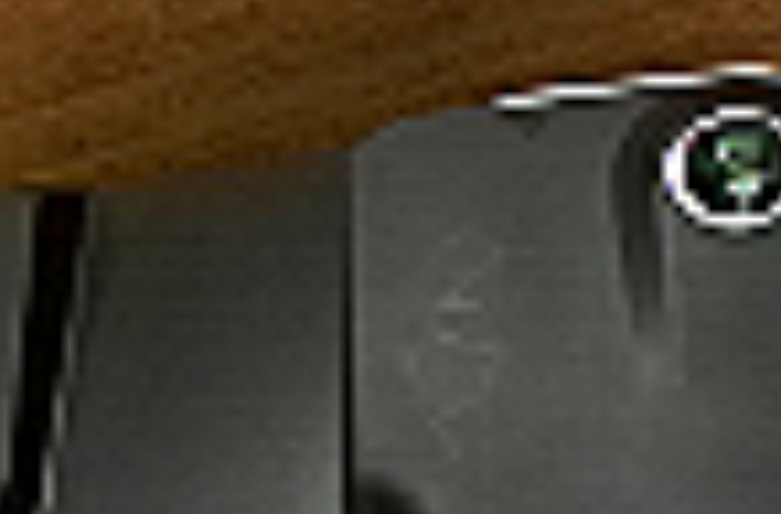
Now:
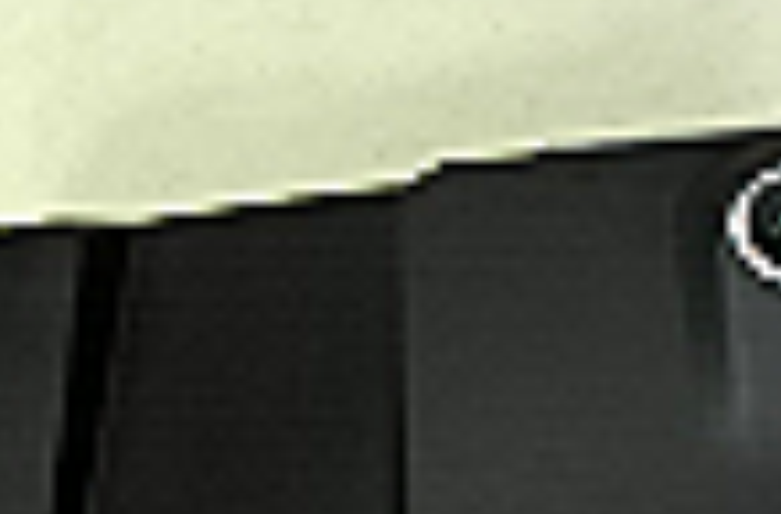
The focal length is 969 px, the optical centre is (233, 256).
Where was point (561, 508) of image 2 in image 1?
[503, 453]
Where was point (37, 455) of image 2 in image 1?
out of view
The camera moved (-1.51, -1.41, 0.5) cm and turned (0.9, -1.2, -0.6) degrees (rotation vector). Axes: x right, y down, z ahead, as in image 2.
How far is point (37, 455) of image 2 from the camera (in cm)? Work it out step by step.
Match in image 1: out of view, so can't triangulate
Estimated depth ≈ 52.6 cm
